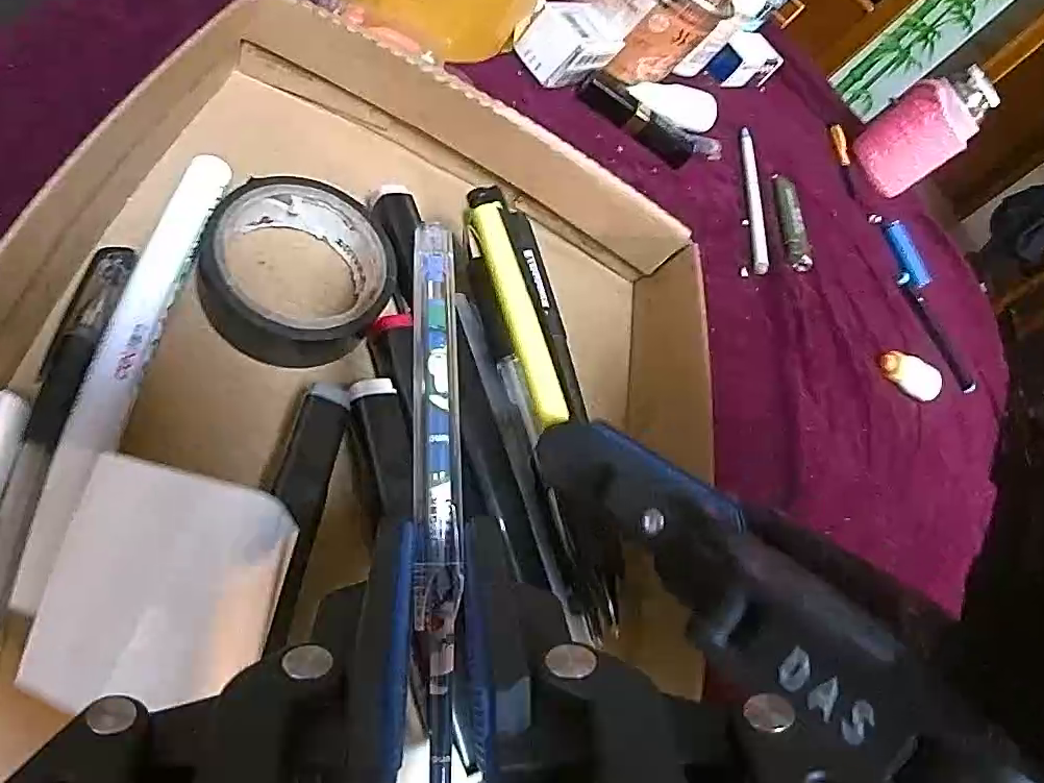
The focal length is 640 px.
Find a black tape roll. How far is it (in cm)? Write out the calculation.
Pixel: (276, 336)
Opposite edges: (207, 229), (377, 315)
Size in the image = sqrt((377 - 207)**2 + (315 - 229)**2) = 191 px
Actual size ~ 5.6 cm
Depth = focal length * actual size / size in the image = 640 * 5.6 / 191 = 18.8 cm
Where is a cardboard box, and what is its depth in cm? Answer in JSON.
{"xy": [276, 86], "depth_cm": 23.2}
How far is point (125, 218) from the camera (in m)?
0.18
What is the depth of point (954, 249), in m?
0.67
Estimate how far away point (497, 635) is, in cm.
8.3
